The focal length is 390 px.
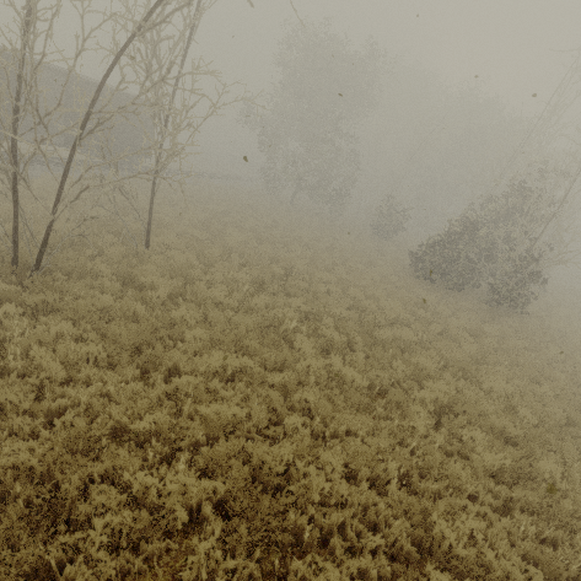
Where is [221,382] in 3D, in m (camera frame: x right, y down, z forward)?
(-1.39, 1.88, 7.74)

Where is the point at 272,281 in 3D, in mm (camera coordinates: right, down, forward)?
(-683, -253, 14321)

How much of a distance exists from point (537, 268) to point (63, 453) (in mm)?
18939

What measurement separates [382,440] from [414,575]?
7.19 feet

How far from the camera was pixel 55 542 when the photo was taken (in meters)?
3.72

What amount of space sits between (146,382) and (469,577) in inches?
227

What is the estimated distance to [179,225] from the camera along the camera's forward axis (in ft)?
62.4

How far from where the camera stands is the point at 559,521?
19.4 feet

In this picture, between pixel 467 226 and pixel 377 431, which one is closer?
pixel 377 431

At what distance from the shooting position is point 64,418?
210 inches

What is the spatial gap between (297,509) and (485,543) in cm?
276

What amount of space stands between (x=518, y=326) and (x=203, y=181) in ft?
90.5

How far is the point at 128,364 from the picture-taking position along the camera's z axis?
7191 millimetres

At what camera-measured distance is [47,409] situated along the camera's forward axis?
558cm

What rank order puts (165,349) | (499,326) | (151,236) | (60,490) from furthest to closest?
(499,326) > (151,236) > (165,349) > (60,490)

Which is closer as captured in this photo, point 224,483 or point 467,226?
point 224,483

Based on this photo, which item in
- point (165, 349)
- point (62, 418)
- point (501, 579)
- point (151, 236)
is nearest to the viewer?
point (501, 579)

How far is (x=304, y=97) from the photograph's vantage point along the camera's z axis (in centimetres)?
3041

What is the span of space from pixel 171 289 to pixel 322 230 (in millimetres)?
18607

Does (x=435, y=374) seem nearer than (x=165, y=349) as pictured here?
No

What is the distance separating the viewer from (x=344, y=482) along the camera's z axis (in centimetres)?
514
